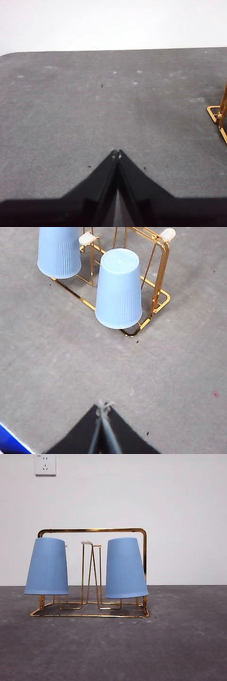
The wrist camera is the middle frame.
Operator: Which has more distance from the camera: the point at <95, 438> or the rack at <161, 265>?
Robot: The rack at <161, 265> lies farther out.
Operator: Give an estimate of the distance between the point at <56, 399> and the rack at <161, 265>. Use cm. Roughly is fine.
Robot: Around 26 centimetres, point to point.
Operator: what depth is the point at <56, 399> at
Use cm. Roughly is fine.
Robot: It's about 46 centimetres away.
Operator: Say how far the point at <95, 438> is from the point at <149, 353>. Use cm. Roughly is fine.
Robot: Looks like 42 centimetres.
Operator: distance from the point at <67, 369> to the point at <119, 383>? Use cm. Roughly is fine.
Robot: About 9 centimetres.
